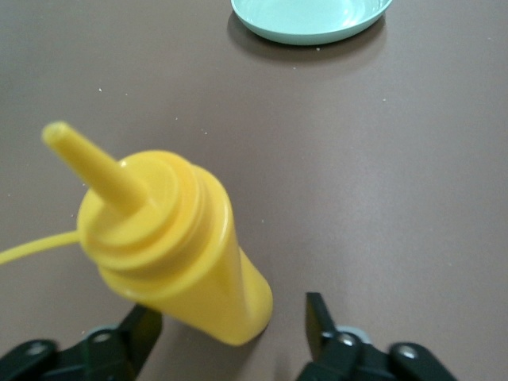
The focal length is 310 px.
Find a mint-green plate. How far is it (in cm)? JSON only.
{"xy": [286, 21], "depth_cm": 37.5}
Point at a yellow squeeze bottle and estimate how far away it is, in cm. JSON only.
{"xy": [155, 225], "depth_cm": 7.9}
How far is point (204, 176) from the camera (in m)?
0.096
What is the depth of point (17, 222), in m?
0.270
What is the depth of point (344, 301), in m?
0.204
